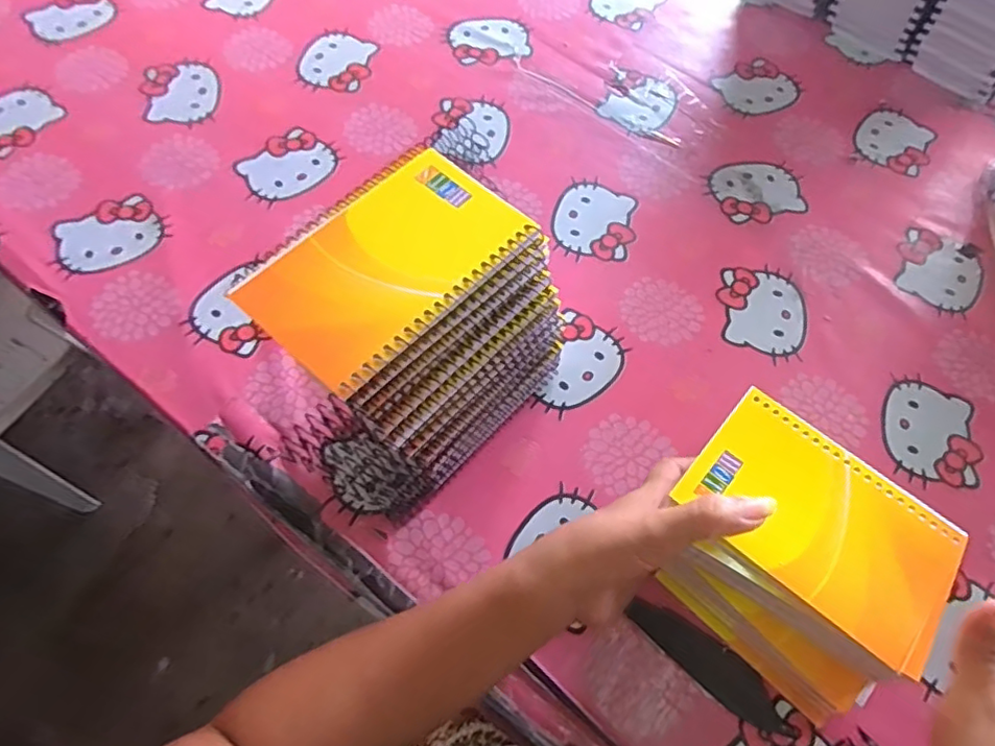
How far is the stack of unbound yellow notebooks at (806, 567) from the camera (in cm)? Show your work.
Edges: (680, 482), (930, 656)
True size ≈ 16.5 cm
Apparent size = √((930 − 680)² + (656 − 482)²) = 305 px
Focal length ≈ 620 px
Depth = focal length × true size ÷ apparent size = 620 × 16.5 ÷ 305 = 33.5 cm
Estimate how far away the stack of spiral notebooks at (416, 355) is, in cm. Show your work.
Edges: (324, 470), (557, 288)
True size ≈ 18.0 cm
Apparent size = √((557 − 324)² + (470 − 288)²) = 296 px
Depth = focal length × true size ÷ apparent size = 620 × 18.0 ÷ 296 = 37.7 cm
